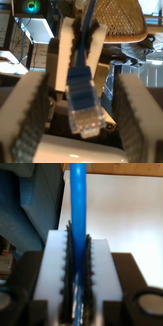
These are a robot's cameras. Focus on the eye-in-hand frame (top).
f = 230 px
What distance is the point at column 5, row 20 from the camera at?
The depth is 96.9in.

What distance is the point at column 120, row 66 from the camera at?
The depth is 101.9in.

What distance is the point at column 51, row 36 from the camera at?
The depth is 76.6in.

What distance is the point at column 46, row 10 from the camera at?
The depth is 66.2in.

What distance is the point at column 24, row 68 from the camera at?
The depth is 82.1in.

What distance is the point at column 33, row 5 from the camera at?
The depth is 66.2in.

